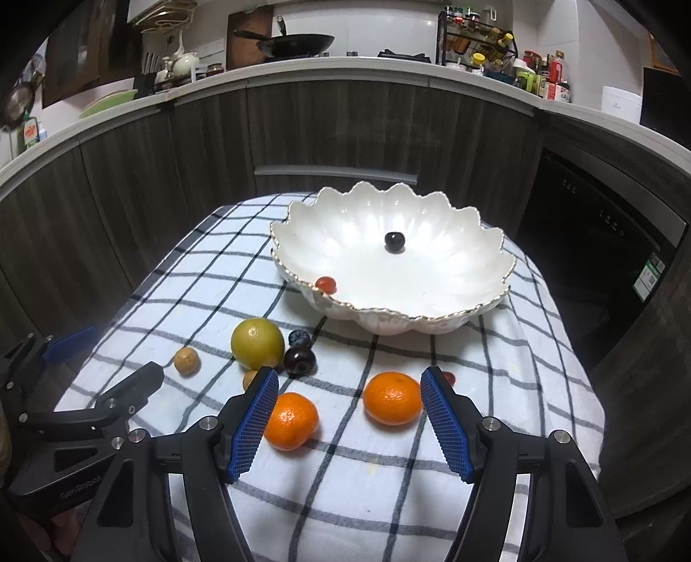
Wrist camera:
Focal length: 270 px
> Point [283, 400] — depth? (Unit: cm) Leave out the unit.
16.7
> Need to know if the dark cherry @ [394, 241] is further from the camera than point [431, 300]. (yes/no)
yes
> How far is point [328, 91] to the dark cherry @ [394, 241]? (Unit: cm) Leave out the unit.
63.5
> Can you tell how far point [311, 378] is from the camera? (Unit: cm) Leave out the unit.
22.5
> What's the z-distance of point [500, 250] from the camera? (Unit: cm) Leave out the unit.
28.2
> How far from point [445, 163] is point [283, 400]? (Unit: cm) Leave out the unit.
83.8
